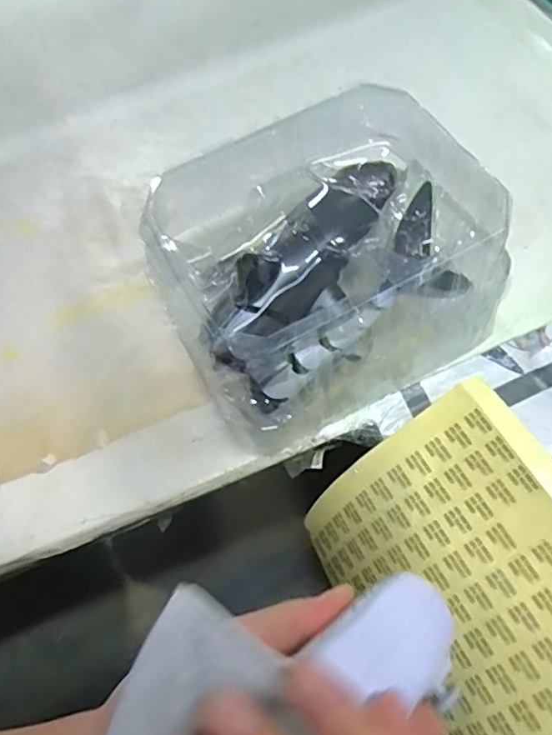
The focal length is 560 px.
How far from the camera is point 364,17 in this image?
1.724ft

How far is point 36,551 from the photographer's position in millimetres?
347

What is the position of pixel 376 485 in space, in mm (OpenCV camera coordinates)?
(65, 76, 362)

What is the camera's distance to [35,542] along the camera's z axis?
0.346 meters

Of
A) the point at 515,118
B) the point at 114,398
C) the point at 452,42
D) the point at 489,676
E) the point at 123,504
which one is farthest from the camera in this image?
the point at 452,42

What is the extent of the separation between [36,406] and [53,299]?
0.288ft

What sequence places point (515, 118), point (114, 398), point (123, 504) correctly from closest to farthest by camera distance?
point (123, 504) → point (114, 398) → point (515, 118)

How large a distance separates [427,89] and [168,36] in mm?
248

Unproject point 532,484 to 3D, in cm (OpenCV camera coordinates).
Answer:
(14.3, 6.6, 31.4)

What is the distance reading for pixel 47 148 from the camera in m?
0.488

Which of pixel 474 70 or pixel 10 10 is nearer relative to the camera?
pixel 474 70

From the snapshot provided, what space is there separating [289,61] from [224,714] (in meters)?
0.506

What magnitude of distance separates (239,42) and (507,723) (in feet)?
1.849

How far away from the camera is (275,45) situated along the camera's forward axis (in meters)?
0.514

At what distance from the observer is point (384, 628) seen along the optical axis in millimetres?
207

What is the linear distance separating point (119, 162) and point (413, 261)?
0.284m

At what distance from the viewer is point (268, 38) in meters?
0.518

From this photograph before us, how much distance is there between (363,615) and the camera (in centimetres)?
21.2

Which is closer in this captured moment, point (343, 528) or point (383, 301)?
point (383, 301)

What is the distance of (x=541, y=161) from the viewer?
17.06 inches

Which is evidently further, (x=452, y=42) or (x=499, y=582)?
(x=452, y=42)

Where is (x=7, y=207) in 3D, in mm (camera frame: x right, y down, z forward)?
(-227, -134, 473)

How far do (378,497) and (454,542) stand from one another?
5.4cm
